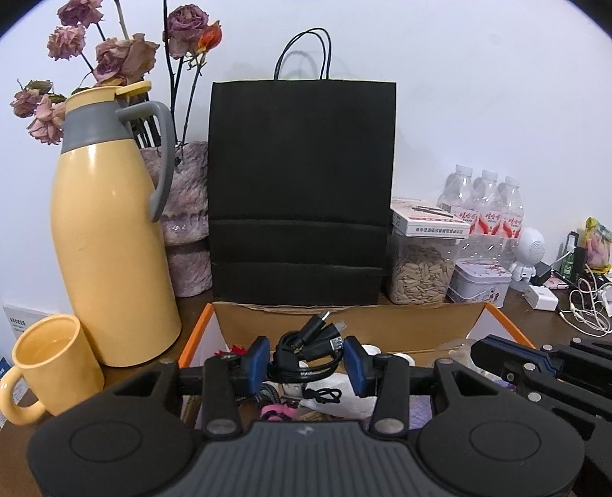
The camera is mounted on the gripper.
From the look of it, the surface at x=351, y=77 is 15.5 inches from the camera.
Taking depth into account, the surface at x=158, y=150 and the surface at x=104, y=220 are 6.1 inches apart.
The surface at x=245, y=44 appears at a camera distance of 14.3 inches.
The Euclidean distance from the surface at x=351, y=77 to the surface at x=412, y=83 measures 4.4 inches.
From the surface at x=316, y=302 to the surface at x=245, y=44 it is 18.3 inches.
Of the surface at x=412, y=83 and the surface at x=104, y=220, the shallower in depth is the surface at x=104, y=220.
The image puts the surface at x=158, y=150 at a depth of 12.8 inches.
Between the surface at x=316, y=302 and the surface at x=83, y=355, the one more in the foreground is the surface at x=83, y=355.
